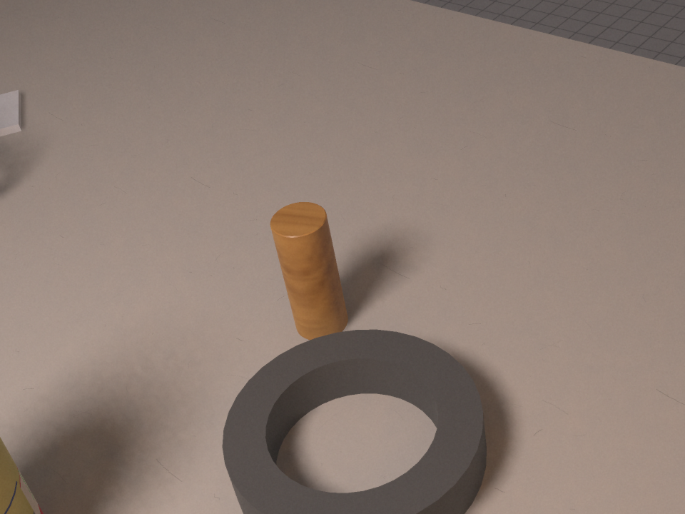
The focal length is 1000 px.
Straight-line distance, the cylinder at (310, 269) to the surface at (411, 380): 73 mm.
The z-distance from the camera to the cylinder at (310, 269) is 483 mm.
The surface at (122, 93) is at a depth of 753 mm.
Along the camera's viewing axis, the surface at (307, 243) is 473 mm out.
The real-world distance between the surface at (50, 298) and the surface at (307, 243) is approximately 185 mm.
